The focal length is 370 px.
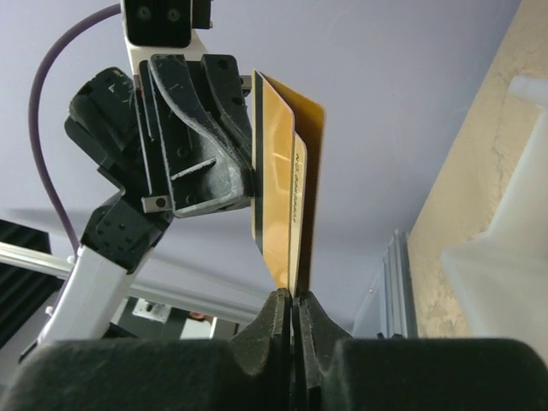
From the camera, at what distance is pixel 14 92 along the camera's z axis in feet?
2.210

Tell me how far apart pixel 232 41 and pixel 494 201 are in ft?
1.238

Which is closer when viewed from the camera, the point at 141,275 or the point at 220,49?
the point at 220,49

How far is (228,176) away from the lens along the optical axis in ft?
0.596

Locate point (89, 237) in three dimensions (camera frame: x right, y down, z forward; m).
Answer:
(-0.167, 0.029, 0.348)

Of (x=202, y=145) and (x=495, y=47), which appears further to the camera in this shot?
(x=495, y=47)

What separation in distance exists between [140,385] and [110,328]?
49.2cm

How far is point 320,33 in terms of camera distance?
1.537 feet

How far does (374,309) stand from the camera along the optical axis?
66.8 cm

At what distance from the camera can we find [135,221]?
0.330 m

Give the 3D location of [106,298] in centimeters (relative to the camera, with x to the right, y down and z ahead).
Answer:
(-17.0, 9.5, 38.9)

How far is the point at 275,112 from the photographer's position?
130 millimetres

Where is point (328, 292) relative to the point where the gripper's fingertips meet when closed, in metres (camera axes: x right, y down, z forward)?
(0.108, 0.156, 0.632)

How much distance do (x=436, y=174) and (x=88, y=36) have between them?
21.89 inches

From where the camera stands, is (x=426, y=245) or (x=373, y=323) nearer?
(x=426, y=245)

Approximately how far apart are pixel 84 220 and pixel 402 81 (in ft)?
2.367

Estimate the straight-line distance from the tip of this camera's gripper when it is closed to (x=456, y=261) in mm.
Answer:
138

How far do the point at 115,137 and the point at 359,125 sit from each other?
1.127ft

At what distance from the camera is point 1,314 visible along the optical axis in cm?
268.8

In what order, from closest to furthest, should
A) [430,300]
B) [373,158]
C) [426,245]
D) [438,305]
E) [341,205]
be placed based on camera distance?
[438,305] → [430,300] → [426,245] → [373,158] → [341,205]

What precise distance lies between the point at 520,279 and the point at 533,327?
1.82 inches

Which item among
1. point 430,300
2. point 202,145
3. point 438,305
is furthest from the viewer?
point 430,300

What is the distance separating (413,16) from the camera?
1.414ft

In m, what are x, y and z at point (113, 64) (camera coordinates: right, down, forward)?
(-0.245, -0.216, 0.587)

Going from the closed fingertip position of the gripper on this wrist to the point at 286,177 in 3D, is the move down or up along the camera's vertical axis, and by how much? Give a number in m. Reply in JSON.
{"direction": "up", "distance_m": 0.038}

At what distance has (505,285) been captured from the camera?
211 mm

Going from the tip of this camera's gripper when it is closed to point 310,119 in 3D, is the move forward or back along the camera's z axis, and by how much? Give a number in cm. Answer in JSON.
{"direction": "back", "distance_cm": 3.5}
